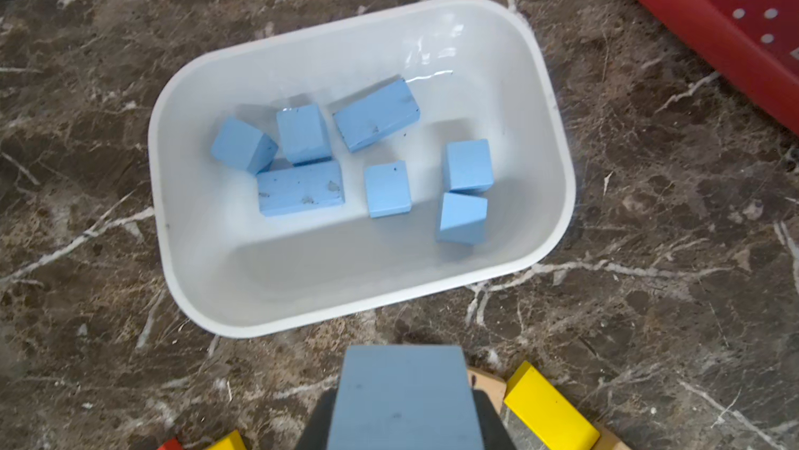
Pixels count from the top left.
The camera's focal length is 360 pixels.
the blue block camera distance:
3.0in
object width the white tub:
6.5in
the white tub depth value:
8.7in
